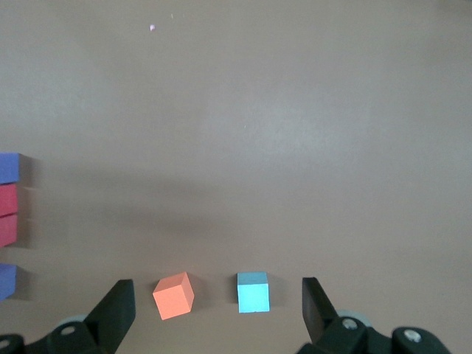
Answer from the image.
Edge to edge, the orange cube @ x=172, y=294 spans 7.3 centimetres.
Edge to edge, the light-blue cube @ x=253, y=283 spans 6.1 centimetres.
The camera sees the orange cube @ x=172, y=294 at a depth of 55.5 centimetres.
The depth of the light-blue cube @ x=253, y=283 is 56.6 centimetres.
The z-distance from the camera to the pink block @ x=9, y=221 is 58.1 centimetres.
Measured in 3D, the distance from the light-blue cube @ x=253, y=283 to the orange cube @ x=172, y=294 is 15.9 centimetres.
